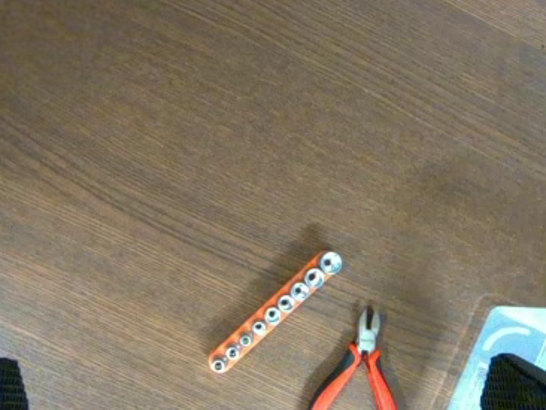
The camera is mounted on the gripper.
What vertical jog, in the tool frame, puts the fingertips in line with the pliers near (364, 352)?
0.179 m down
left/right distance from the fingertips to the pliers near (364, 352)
0.079 m right
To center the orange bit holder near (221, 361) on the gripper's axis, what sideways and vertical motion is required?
0.026 m left and 0.174 m down
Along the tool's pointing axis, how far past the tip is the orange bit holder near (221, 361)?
approximately 0.190 m
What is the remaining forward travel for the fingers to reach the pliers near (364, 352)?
approximately 0.205 m
